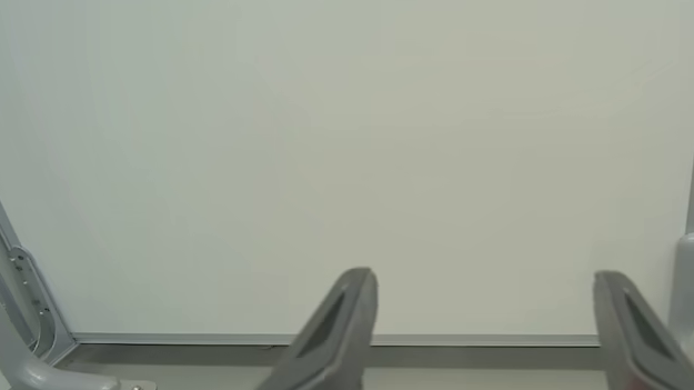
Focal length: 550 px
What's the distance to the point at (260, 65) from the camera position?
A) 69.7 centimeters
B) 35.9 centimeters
A) 69.7 centimeters
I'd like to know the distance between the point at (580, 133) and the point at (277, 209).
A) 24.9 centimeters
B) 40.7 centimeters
B) 40.7 centimeters
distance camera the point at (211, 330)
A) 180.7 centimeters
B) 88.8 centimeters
B) 88.8 centimeters
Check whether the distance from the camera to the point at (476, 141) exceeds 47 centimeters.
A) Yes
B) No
A) Yes
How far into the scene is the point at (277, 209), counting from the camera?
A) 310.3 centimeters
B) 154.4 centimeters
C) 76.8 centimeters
C) 76.8 centimeters
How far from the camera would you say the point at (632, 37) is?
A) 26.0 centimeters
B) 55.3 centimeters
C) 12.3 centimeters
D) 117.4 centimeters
B) 55.3 centimeters
